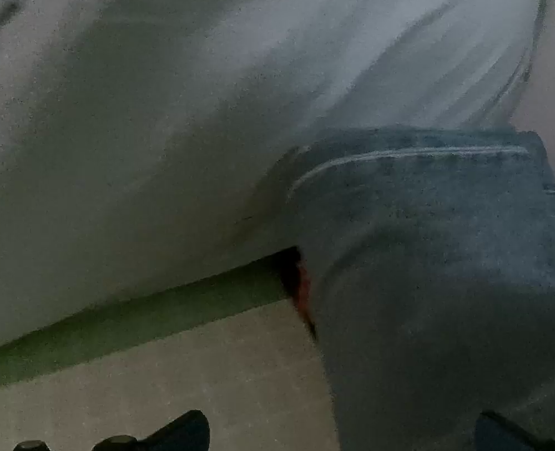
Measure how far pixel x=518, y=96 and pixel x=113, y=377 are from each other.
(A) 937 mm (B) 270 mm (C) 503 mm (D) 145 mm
(C) 503 mm
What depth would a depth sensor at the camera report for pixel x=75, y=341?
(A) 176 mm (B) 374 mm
(B) 374 mm
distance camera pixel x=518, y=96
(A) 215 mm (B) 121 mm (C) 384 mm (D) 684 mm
(C) 384 mm
